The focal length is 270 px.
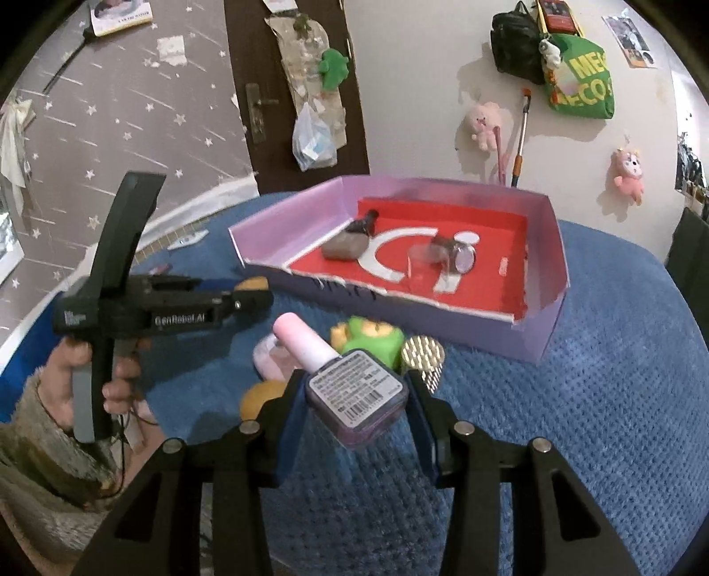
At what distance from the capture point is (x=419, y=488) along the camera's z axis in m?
0.116

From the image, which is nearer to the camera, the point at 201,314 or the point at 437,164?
the point at 201,314

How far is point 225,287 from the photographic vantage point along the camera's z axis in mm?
227

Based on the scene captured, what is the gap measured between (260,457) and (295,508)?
8.0cm

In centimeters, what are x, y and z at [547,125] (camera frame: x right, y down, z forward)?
(85.5, -81.1, 77.4)

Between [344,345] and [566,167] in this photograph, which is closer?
[344,345]

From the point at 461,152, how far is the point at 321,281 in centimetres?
130.6

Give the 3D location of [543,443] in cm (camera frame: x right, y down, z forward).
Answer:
(5.8, 4.2, 6.1)

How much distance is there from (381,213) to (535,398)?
1.095ft

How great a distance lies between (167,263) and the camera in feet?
1.397

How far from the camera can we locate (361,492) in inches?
4.69

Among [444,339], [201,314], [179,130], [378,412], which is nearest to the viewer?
[378,412]

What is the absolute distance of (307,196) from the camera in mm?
362

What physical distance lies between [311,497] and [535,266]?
0.293m

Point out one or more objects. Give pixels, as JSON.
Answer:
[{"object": "glass nail-polish bottle", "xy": [350, 381]}]

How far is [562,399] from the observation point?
134 millimetres

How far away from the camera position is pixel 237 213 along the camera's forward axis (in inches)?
23.89

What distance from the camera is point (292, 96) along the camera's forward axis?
33.87 inches
